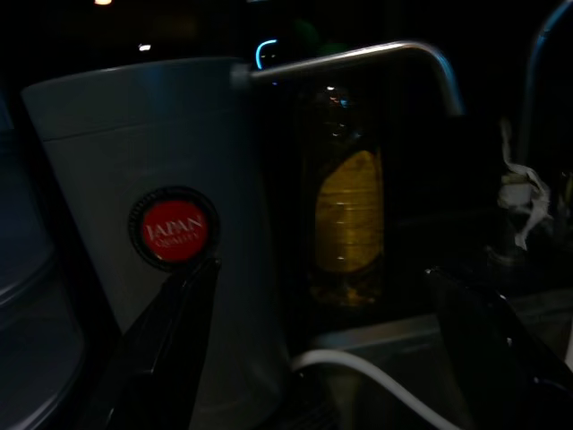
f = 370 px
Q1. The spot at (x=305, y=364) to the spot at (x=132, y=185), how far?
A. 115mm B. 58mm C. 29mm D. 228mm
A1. D

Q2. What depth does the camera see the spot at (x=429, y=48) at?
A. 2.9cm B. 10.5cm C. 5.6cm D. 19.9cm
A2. D

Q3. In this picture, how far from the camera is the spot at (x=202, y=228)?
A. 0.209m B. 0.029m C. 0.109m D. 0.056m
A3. A

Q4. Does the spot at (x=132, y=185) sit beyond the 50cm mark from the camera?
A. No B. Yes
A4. A

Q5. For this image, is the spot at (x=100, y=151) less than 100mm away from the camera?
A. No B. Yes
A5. A

